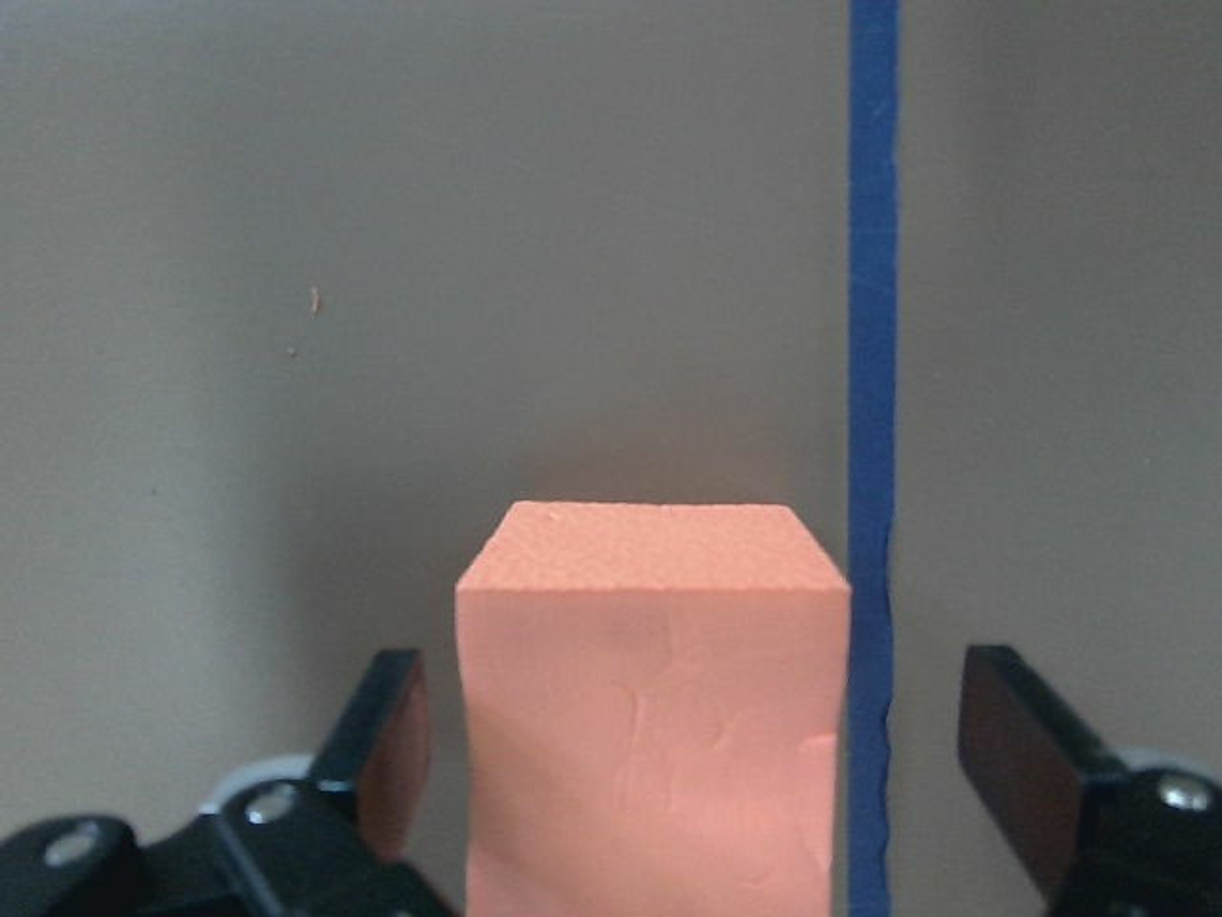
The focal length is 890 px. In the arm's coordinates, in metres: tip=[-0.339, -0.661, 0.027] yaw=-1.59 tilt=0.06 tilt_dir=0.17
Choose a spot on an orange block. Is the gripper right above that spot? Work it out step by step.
Orange block: pixel (655, 650)
Going straight down, the gripper lands at: (690, 672)
Error right in the image ≈ -0.006 m
Error up in the image ≈ 0.014 m
Image right, in the arm's axes = (cos(yaw), sin(yaw)) = (cos(-1.59), sin(-1.59)) = (-0.019, -1.000)
Image up, in the arm's axes = (-sin(yaw), cos(yaw)) = (1.000, -0.019)
Move = error right * image right + error up * image up = -0.006 * (-0.019, -1.000) + 0.014 * (1.000, -0.019) = (0.014, 0.006) m
New position = tip + move = (-0.339, -0.661) + (0.014, 0.006) = (-0.325, -0.655) m
Length of the move = sqrt(0.014^2 + 0.006^2) = 0.015 m
Lined up (within 0.02 m)? 0.015 < 0.02, so yes
